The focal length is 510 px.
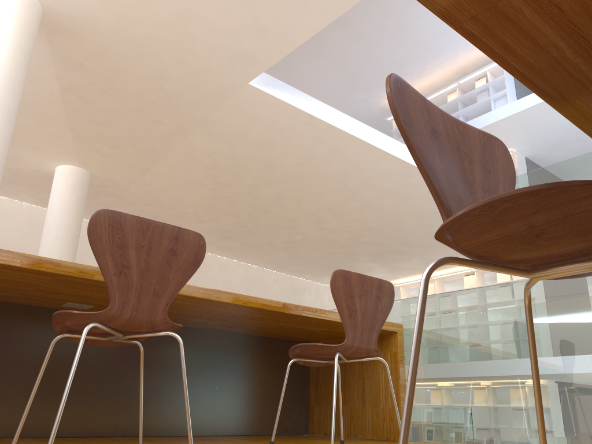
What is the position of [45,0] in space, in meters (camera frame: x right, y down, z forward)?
(-1.96, -1.73, 4.01)

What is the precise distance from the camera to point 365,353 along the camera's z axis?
215 cm

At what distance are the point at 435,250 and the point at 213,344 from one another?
6.53 meters

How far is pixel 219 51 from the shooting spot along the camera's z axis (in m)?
4.60

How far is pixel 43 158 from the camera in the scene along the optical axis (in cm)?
638

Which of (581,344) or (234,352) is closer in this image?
(581,344)

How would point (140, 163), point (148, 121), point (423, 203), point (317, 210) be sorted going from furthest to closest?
point (317, 210) → point (423, 203) → point (140, 163) → point (148, 121)

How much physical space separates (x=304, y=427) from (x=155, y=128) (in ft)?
12.6

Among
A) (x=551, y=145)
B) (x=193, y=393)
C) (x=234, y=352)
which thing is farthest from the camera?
(x=551, y=145)

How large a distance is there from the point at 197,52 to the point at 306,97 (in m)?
1.33

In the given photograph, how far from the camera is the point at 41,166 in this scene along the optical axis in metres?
6.58

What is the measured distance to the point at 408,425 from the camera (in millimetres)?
664

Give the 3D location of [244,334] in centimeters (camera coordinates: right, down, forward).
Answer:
(-30, 67, 304)

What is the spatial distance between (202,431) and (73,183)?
4697mm

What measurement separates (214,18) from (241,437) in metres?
3.24

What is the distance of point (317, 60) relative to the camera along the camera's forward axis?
1059 centimetres

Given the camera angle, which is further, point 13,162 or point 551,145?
point 551,145

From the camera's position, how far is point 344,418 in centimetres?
297

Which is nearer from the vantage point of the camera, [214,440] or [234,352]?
[214,440]

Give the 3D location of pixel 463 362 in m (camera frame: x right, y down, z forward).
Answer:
(0.86, 0.72, 2.63)

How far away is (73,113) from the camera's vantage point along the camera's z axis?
545cm

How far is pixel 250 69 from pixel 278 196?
2.71 m

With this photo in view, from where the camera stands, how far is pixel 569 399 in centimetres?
224
